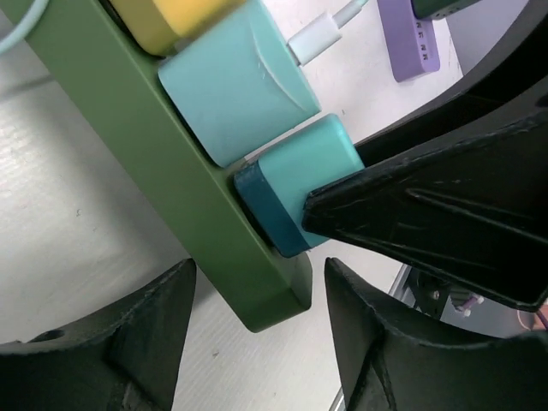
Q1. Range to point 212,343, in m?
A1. 0.187 m.

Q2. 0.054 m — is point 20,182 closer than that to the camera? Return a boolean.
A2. False

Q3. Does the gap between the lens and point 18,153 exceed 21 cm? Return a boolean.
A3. False

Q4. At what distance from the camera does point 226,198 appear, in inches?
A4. 4.7 in.

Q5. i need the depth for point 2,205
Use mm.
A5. 129 mm.

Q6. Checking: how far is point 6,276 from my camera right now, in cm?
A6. 12.8 cm.

